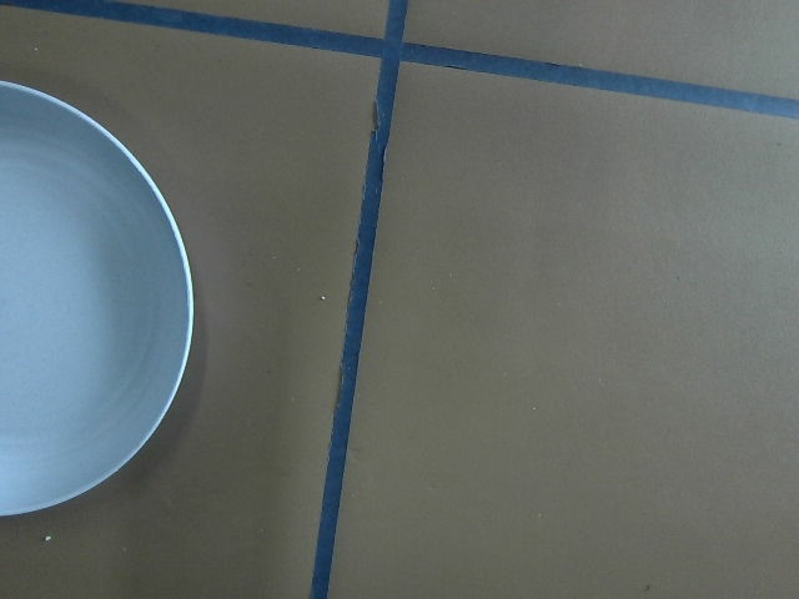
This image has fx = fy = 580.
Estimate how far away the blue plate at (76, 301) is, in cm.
30.4
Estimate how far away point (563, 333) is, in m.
0.332
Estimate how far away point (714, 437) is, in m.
0.340
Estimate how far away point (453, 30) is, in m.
0.314
